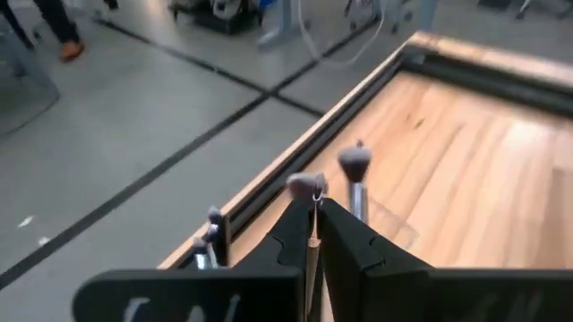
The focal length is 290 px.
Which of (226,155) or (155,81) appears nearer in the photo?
(226,155)

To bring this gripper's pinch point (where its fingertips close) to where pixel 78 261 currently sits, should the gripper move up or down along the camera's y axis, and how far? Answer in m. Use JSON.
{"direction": "down", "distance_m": 0.376}

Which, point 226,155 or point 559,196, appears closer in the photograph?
point 559,196

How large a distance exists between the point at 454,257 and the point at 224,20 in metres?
2.714

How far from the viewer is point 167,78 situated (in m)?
2.137

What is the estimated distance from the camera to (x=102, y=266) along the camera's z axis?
1.141 m

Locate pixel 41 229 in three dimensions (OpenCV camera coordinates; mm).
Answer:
(-1091, 290, 1266)

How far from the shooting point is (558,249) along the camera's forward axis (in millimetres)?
281

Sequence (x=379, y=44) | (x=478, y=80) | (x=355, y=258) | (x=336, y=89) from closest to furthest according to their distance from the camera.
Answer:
(x=355, y=258) → (x=478, y=80) → (x=336, y=89) → (x=379, y=44)

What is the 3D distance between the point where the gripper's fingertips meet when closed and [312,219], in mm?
15

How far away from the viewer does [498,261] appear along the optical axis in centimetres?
27.4

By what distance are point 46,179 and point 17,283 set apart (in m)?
0.565

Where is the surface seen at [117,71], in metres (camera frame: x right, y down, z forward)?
(-1.328, -0.720, 2.233)

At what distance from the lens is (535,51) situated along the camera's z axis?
209.7cm

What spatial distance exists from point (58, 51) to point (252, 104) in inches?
77.72

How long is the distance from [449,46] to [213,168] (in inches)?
46.92

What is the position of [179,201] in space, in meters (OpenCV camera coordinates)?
(-0.509, 0.177, 1.349)

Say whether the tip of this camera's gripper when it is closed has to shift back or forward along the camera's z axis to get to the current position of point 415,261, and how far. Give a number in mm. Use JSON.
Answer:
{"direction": "back", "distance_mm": 48}

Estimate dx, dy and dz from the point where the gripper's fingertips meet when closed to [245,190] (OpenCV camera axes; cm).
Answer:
(-5.8, 1.0, 21.4)

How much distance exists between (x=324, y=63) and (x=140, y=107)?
4.425ft

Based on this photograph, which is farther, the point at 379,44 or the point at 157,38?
the point at 157,38

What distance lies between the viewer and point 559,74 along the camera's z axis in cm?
47.1

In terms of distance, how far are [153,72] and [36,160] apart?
3.233ft

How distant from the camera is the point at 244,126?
171.7cm

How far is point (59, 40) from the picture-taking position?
2382 millimetres

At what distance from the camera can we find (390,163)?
0.367 metres

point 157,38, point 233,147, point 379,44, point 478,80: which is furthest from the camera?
point 157,38
